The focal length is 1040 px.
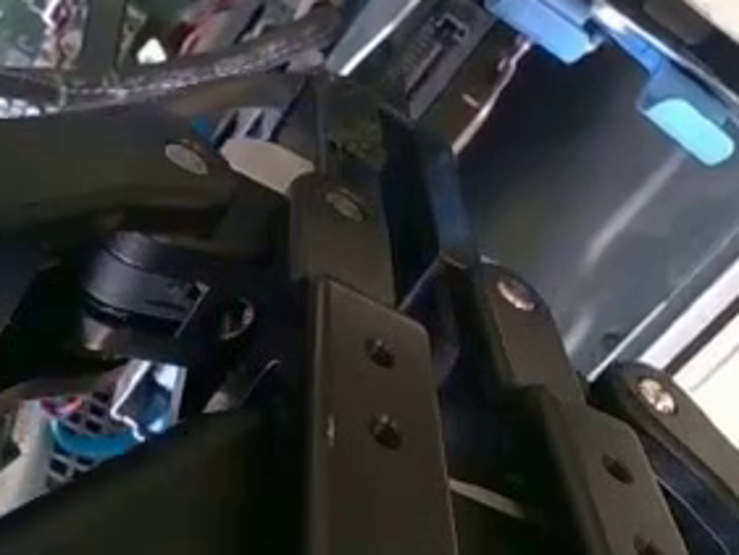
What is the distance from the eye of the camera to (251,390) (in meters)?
0.099

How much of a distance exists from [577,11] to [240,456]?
10.0 cm

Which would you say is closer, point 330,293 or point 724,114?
point 330,293

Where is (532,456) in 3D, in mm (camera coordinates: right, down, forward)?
(15, 16, 98)

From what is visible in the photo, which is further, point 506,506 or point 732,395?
point 732,395

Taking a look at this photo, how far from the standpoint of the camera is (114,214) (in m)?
0.098

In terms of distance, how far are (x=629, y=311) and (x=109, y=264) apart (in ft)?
0.395

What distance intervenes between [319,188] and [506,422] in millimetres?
36

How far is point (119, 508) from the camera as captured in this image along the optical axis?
0.243 feet

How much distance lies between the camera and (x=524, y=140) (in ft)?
0.845

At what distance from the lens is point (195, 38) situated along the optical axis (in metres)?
0.236

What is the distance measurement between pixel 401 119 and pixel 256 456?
78 millimetres

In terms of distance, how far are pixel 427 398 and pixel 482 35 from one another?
87 mm

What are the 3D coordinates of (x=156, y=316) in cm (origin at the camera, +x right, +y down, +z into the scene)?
(-2.2, 0.4, 10.7)

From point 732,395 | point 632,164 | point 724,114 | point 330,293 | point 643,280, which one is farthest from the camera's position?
point 732,395

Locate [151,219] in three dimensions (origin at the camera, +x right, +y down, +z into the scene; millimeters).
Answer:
(-22, -6, 102)

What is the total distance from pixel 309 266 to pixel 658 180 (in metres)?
0.125

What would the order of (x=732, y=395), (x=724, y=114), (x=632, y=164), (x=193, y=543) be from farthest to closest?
1. (x=732, y=395)
2. (x=632, y=164)
3. (x=724, y=114)
4. (x=193, y=543)

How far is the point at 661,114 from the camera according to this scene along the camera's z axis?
164 millimetres

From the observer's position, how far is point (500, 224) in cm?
25.1

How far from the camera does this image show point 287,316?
0.098 m

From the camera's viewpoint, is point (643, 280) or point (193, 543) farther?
point (643, 280)

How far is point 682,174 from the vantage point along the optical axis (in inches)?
7.99
